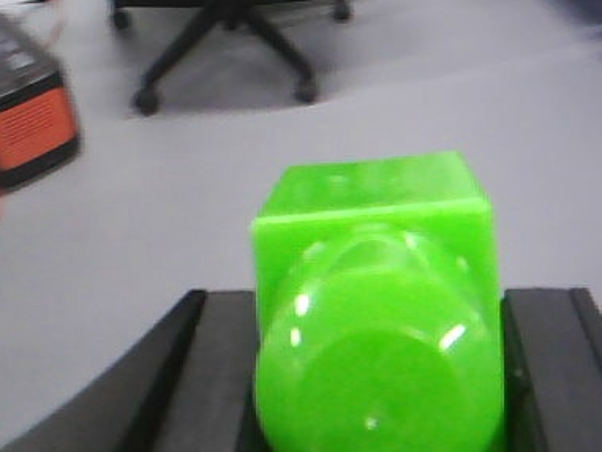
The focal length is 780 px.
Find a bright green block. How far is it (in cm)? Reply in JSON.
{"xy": [381, 402], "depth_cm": 9.0}
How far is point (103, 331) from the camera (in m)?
1.39
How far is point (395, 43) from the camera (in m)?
2.08
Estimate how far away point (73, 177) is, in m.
1.68
